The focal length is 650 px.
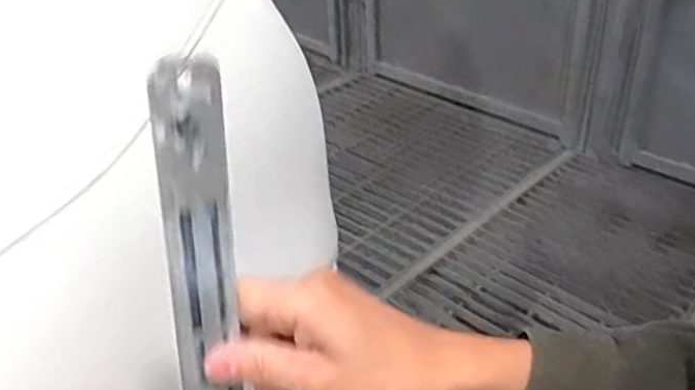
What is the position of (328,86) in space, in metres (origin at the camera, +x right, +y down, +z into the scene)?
(-0.065, -0.397, 2.361)

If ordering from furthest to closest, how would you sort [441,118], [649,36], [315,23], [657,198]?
[315,23] > [441,118] > [657,198] > [649,36]

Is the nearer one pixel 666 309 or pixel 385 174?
pixel 666 309

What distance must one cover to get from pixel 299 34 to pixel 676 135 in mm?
1414

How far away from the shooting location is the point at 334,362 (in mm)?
322

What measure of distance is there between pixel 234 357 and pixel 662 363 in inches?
9.04

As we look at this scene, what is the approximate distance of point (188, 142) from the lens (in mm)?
293

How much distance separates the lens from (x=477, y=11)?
6.112ft

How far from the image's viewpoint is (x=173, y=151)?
291 mm

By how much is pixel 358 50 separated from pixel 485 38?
572 mm

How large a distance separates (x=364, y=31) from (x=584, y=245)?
113.0 centimetres

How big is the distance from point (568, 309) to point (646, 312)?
16.2 centimetres

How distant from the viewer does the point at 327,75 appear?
2.426 meters

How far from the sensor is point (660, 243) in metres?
1.485

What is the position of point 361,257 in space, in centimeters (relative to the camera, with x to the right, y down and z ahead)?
(3.7, 15.0, 156.4)

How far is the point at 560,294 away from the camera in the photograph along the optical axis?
1402mm

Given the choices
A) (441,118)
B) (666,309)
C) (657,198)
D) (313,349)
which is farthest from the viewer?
(441,118)

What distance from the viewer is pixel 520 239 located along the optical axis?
156.7 centimetres

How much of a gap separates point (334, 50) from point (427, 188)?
85.8 cm

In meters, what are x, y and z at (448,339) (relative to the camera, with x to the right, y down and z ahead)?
(0.054, 0.077, 0.343)

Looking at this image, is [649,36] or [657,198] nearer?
[649,36]

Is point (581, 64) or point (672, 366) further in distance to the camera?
point (581, 64)

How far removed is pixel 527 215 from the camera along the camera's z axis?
5.395 ft
